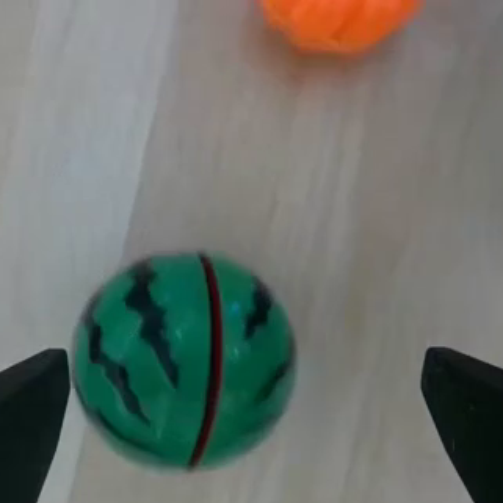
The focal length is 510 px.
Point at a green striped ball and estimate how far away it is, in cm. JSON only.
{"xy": [188, 361], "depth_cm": 11.8}
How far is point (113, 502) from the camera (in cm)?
18.4
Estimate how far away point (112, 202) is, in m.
0.177
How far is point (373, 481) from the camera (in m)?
0.181
